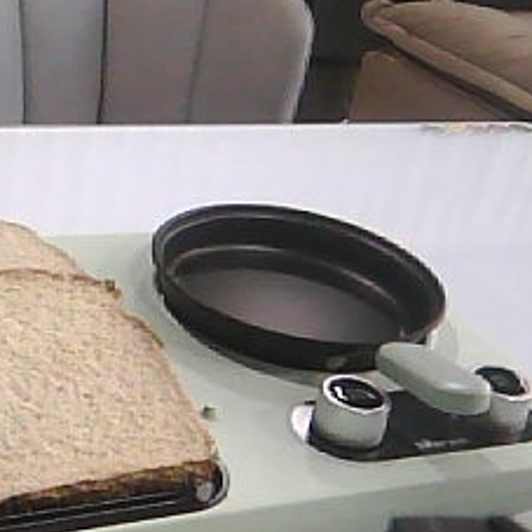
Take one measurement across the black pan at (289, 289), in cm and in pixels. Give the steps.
Physical span ≈ 15.6 cm
Opposite edges: (153, 254), (437, 325)
Apparent span = √((437 − 153)² + (325 − 254)²) = 293 px
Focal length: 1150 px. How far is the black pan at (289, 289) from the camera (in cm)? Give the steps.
Distance = focal length × physical span ÷ apparent span = 1150 × 15.6 ÷ 293 = 61.2 cm
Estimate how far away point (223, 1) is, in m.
1.470
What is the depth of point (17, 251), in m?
0.619
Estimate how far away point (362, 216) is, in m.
0.927
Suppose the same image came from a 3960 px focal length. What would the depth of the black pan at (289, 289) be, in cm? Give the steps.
Distance = focal length × physical span ÷ apparent span = 3960 × 15.6 ÷ 293 = 210.8 cm
